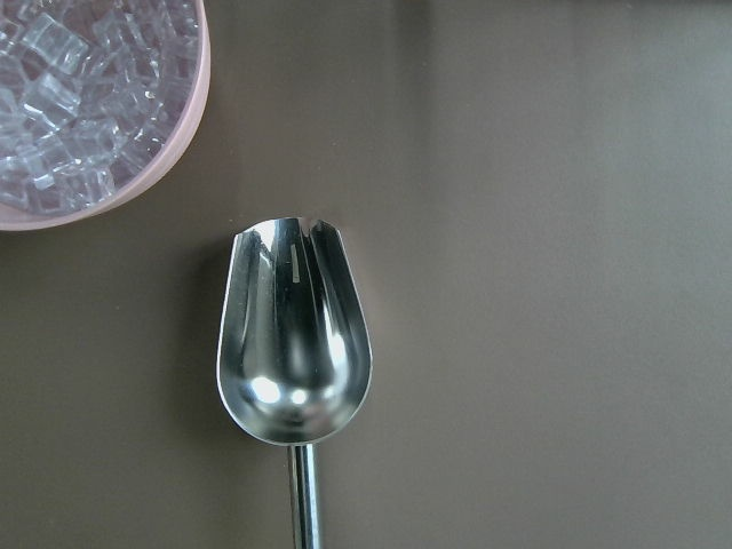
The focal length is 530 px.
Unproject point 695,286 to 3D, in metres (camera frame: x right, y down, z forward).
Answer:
(0.234, 0.010, 0.377)

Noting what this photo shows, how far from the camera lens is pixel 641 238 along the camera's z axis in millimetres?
375

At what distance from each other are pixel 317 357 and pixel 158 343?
4.57 inches

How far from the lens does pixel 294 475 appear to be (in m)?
0.328

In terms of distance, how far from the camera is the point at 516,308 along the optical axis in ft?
1.230

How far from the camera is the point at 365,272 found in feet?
1.223

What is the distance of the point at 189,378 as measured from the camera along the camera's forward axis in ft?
1.221

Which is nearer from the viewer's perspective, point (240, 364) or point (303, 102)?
point (240, 364)

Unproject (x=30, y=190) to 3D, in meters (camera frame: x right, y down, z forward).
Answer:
(-0.192, -0.047, 0.300)

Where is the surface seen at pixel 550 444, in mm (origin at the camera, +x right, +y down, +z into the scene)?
(131, 123, 378)

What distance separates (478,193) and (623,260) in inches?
4.48

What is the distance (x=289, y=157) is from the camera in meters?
0.370

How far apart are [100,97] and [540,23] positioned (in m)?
0.294

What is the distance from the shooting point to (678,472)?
0.380m

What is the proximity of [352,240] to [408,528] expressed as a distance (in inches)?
8.24

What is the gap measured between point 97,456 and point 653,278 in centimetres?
41.3

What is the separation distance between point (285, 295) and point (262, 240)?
41mm

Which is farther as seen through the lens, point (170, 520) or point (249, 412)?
point (170, 520)

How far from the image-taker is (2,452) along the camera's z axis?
0.371 m

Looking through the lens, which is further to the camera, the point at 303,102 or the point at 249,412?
the point at 303,102

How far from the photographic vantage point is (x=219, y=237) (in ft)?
1.215
